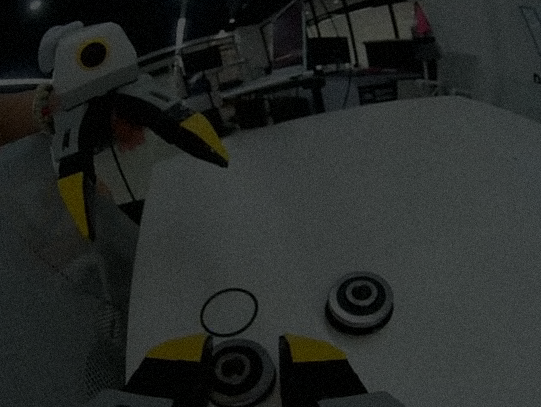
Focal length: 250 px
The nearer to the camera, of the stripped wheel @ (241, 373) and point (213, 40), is the stripped wheel @ (241, 373).
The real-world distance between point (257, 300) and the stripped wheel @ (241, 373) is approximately 7 cm.
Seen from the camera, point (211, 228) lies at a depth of 27 cm.
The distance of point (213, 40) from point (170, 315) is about 514 cm.
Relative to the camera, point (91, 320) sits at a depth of 17 cm.
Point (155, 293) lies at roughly 19 cm from the camera.
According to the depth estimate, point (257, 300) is 18 cm from the camera.
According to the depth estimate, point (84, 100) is 16 cm from the camera.
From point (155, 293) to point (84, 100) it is 18 cm.
